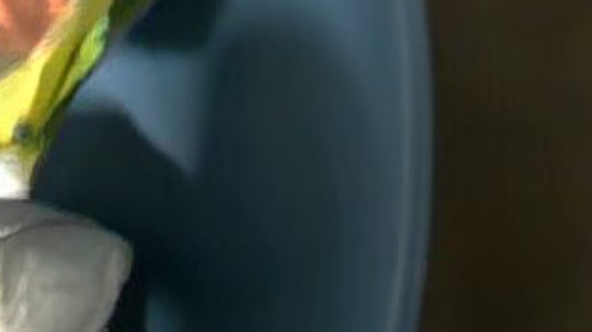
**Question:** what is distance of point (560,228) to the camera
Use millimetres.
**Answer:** 96 millimetres

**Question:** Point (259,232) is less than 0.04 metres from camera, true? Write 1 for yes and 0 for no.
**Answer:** 0

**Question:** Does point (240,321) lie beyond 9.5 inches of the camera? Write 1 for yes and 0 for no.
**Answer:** 0

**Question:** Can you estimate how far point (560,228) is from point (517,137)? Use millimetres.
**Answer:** 16 millimetres

